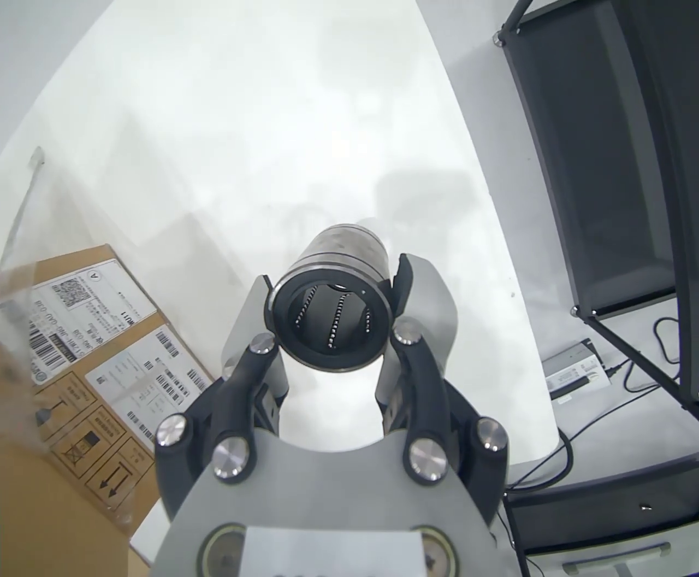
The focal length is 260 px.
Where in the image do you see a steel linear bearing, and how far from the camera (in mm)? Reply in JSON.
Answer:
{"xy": [338, 273], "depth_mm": 94}

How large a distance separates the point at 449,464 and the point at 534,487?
1527 millimetres

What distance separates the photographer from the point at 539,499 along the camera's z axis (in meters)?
0.984

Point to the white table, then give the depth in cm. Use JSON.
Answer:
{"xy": [273, 136], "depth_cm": 21.5}

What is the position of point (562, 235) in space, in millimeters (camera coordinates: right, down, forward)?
(669, -122, 725)

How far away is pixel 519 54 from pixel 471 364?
863 millimetres

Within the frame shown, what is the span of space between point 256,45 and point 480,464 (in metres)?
0.281

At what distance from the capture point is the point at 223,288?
27.6 centimetres

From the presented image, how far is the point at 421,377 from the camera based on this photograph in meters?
0.074

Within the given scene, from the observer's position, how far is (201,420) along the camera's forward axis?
0.241 ft

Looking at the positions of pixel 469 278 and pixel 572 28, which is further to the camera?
pixel 572 28

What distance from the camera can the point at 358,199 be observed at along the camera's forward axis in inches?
8.63

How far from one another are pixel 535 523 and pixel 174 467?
1.673 metres

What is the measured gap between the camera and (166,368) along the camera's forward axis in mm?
275

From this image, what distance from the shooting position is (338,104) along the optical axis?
19.7 centimetres

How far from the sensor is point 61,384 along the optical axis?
0.192 meters

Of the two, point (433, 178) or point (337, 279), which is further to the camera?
point (433, 178)

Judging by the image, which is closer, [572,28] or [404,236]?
[404,236]

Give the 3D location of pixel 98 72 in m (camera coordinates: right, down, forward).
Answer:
(-0.226, -0.193, 0.223)
